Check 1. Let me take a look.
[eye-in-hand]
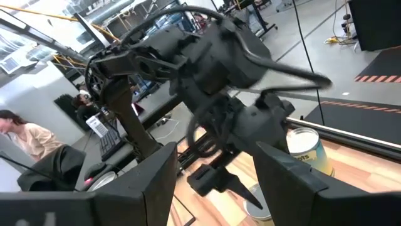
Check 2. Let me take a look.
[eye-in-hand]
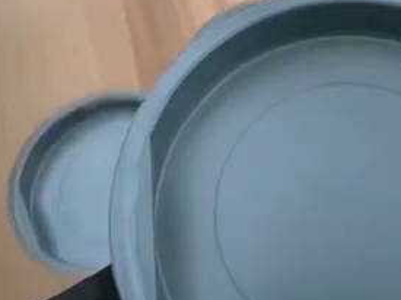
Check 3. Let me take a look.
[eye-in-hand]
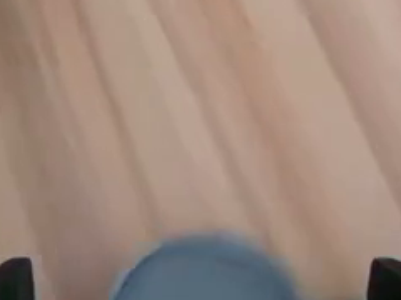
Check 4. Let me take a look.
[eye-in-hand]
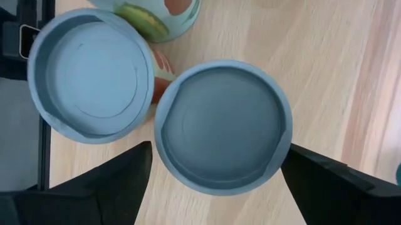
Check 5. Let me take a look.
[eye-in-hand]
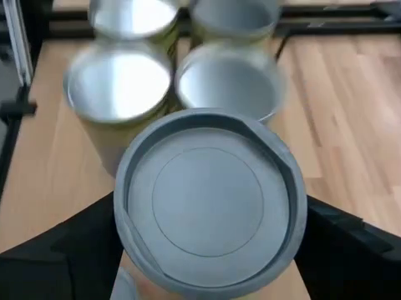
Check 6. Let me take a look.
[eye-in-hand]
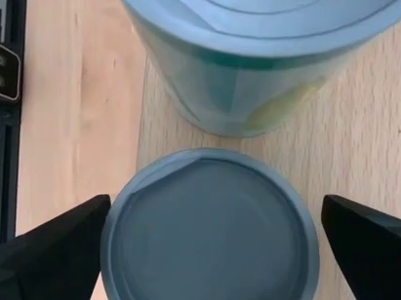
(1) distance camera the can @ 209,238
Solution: 10.2 cm
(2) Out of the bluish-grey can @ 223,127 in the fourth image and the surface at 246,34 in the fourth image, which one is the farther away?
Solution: The surface at 246,34 in the fourth image
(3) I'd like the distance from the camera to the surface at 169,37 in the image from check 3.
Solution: 24.4 cm
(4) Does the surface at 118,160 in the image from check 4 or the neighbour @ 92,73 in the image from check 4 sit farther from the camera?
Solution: The neighbour @ 92,73 in the image from check 4
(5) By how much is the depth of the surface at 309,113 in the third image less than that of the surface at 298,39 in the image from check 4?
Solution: 3.9 cm
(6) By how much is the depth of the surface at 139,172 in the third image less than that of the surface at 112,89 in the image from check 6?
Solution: 4.6 cm
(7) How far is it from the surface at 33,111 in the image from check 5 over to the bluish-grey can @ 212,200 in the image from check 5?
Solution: 43.8 cm
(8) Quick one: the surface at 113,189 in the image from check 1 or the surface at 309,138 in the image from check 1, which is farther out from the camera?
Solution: The surface at 309,138 in the image from check 1
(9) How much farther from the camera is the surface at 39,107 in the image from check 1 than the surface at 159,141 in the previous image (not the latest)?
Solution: 446.1 cm
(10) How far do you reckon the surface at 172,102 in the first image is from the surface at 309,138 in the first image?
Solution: 73.9 cm
